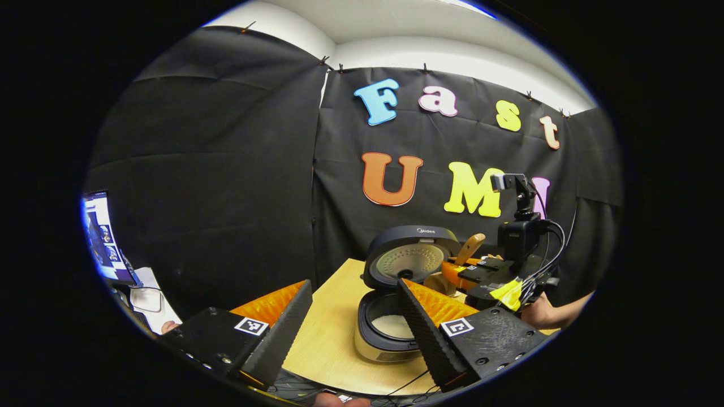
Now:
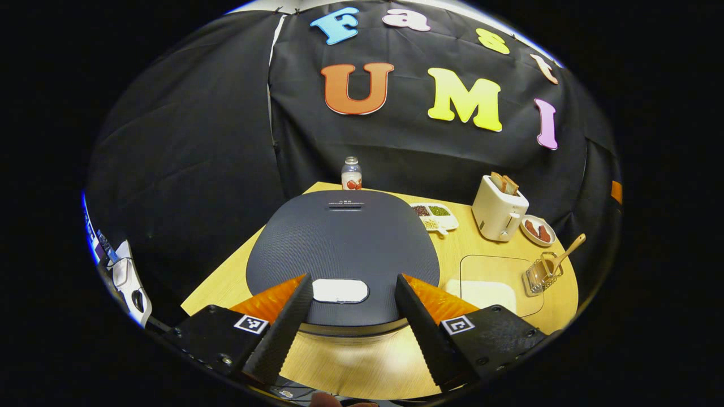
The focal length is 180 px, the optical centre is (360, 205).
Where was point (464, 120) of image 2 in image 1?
[471, 211]
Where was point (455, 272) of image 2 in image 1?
hidden
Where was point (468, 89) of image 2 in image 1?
[478, 181]
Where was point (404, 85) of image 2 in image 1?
[429, 181]
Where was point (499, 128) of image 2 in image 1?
[498, 214]
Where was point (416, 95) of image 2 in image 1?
[436, 190]
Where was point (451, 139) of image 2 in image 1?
[458, 227]
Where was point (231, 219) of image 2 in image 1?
[264, 277]
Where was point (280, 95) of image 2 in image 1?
[323, 174]
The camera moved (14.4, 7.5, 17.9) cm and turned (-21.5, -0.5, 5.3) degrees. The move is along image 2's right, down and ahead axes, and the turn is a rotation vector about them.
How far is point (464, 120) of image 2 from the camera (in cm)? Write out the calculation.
Same point in image 1: (471, 211)
Lens distortion: too large to triangulate
Depth: about 55.4 cm
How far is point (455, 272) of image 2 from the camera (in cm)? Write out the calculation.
Same point in image 1: hidden, so can't triangulate
Depth: about 32.6 cm
